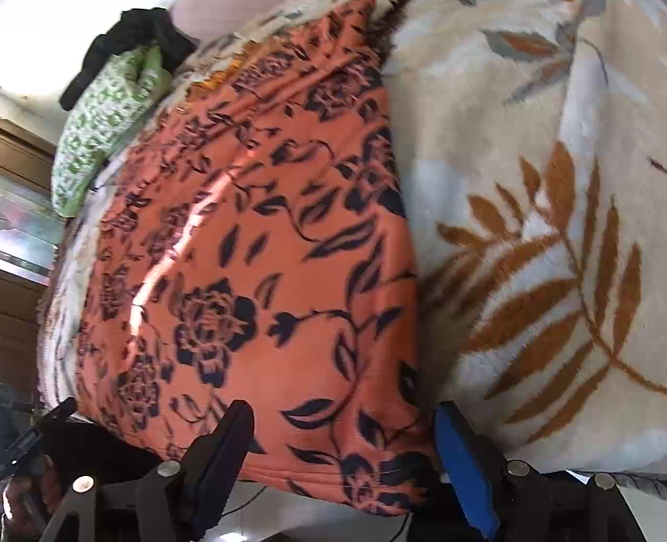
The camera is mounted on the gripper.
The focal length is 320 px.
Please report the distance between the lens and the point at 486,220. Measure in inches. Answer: Close to 4.5 inches.
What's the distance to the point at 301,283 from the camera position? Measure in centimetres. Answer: Depth: 14.9 centimetres.
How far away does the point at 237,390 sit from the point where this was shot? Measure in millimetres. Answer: Its depth is about 145 millimetres.
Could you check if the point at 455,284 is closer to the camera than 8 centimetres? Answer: no
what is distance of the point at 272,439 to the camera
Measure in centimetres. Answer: 12.4 centimetres or so.
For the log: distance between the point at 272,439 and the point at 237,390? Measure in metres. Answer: Estimated: 0.033 metres.
